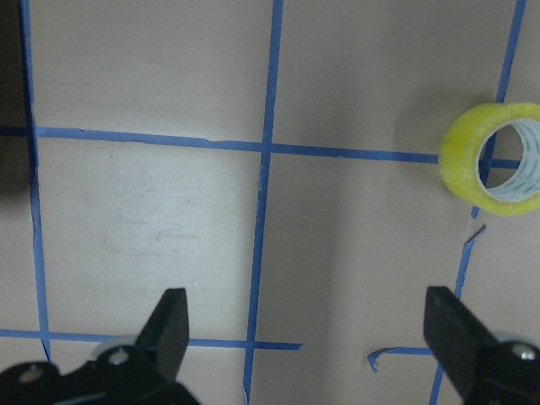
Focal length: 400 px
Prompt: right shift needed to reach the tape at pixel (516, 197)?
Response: yep

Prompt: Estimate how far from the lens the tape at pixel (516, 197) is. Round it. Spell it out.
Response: sixteen inches

